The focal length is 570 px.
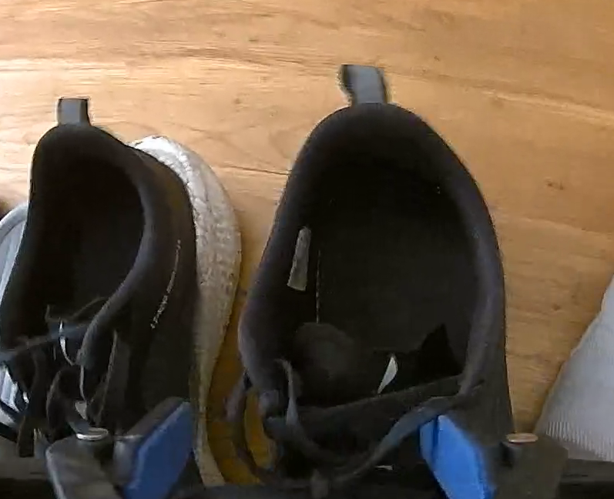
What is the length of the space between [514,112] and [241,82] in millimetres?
166

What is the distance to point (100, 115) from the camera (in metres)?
0.38

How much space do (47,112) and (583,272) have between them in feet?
1.25

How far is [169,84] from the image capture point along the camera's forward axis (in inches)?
14.64

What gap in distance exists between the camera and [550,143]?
27.4 cm

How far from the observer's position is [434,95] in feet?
1.00

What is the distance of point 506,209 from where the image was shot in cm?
26.7

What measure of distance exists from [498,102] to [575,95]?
0.04 meters

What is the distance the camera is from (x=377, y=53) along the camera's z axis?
32.8cm

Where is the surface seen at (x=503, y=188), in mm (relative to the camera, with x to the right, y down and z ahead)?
(96, -31, 272)

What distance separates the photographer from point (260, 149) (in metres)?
0.32

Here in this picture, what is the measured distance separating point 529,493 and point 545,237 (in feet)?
0.66

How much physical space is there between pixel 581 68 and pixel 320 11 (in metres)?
0.17

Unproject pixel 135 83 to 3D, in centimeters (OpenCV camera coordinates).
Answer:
(-12.0, -11.8, 38.5)

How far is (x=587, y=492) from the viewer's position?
80 millimetres

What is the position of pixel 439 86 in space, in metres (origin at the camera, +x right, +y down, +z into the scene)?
(0.072, -0.091, 0.306)

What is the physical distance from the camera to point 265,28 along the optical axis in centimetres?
36.8

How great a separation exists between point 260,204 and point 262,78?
9.2 cm
